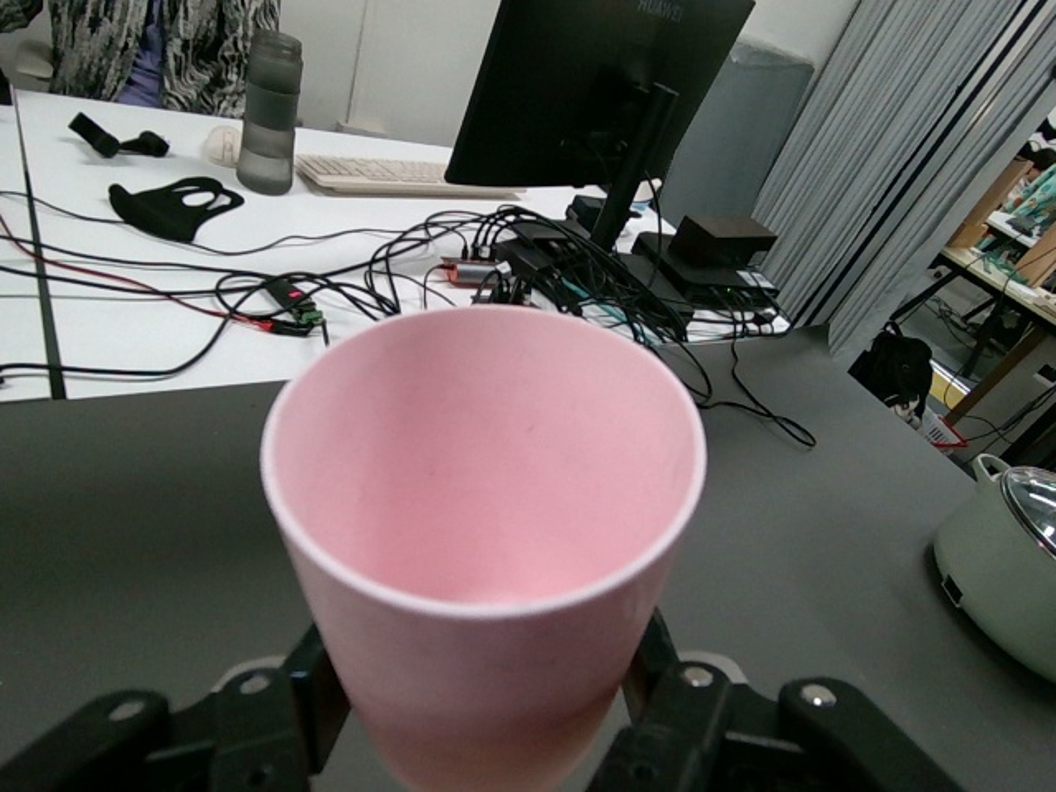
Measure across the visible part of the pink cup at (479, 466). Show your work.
Physical size: about 9.0 cm
Edges: (371, 742), (540, 312)
Apparent size = sqrt((540 - 371)^2 + (742 - 312)^2) = 462 px
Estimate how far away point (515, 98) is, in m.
0.815
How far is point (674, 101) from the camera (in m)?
0.900
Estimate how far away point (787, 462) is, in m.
0.890
